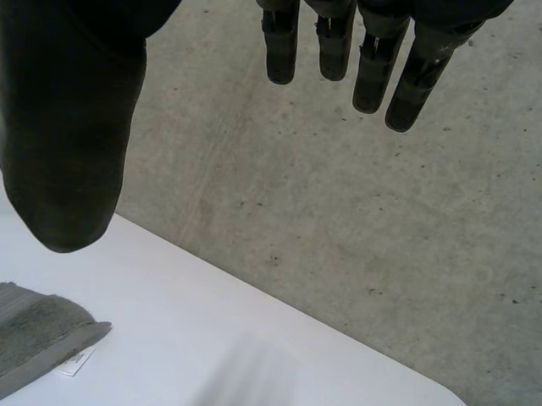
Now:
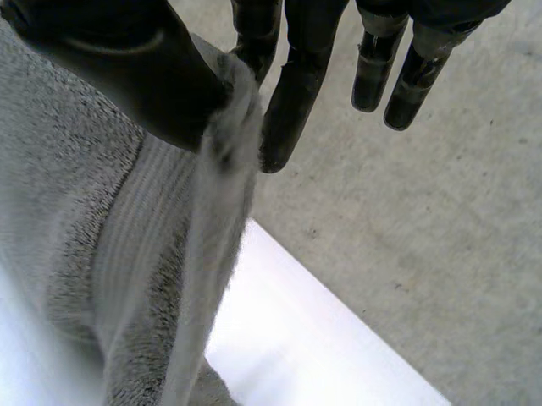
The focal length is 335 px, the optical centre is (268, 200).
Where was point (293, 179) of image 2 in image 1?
[240, 210]
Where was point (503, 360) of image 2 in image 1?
[479, 332]
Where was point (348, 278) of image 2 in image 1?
[321, 296]
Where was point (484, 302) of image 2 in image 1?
[451, 284]
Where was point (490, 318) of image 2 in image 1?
[460, 297]
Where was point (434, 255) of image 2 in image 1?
[397, 253]
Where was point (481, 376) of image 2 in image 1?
[465, 353]
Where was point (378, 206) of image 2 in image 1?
[334, 218]
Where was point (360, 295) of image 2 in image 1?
[337, 310]
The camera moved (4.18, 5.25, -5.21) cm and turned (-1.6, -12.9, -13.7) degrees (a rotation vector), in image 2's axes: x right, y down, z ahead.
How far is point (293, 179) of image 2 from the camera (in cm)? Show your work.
In image 1: (240, 210)
Lens distortion: small
With the camera's turn undone = (240, 210) rotated by (1.6, 12.9, 13.7) degrees = (315, 203)
Parallax in y = 203 - 179 = 24 px
Pixels from centre = 203 - 200 = 3 px
Depth = (focal length * move down - pixels from centre * move ahead) / parallax = (335 * 5.25 - 3 * (-5.21)) / 24 = (1758.75 - (-15.63)) / 24 = 1774.38 / 24 = 73.9 cm
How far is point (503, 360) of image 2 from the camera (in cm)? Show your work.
In image 1: (479, 332)
Lens distortion: small
With the camera's turn undone = (479, 332) rotated by (1.6, 12.9, 13.7) degrees = (553, 407)
Parallax in x = 553 - 503 = 50 px
Pixels from centre = 553 - 268 = 285 px
Depth = (focal length * move right - pixels from centre * move ahead) / parallax = (335 * 4.18 - 285 * (-5.21)) / 50 = (1400.3 - (-1484.85)) / 50 = 2885.15 / 50 = 57.7 cm
